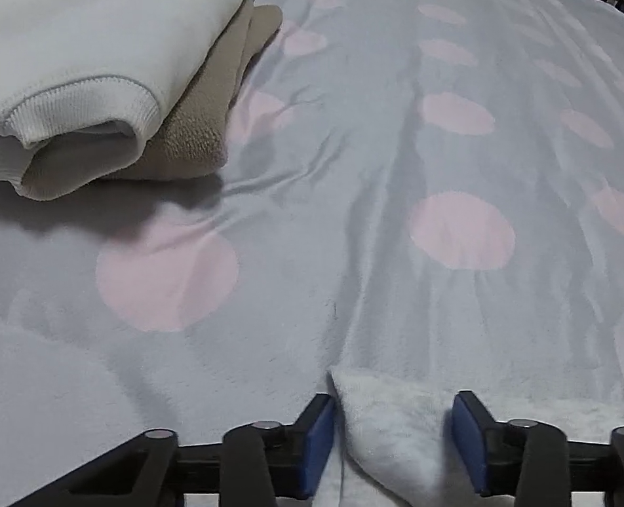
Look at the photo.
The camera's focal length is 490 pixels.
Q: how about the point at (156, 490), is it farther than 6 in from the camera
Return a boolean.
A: false
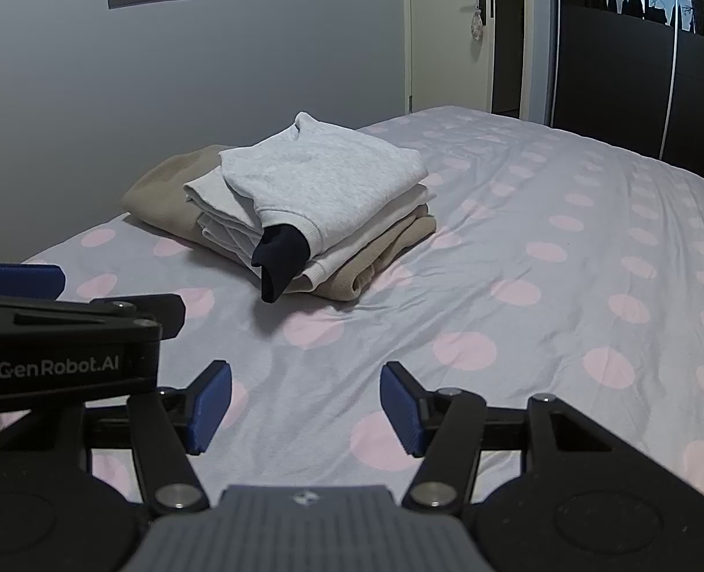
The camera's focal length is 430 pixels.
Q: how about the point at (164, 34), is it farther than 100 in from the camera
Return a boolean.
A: false
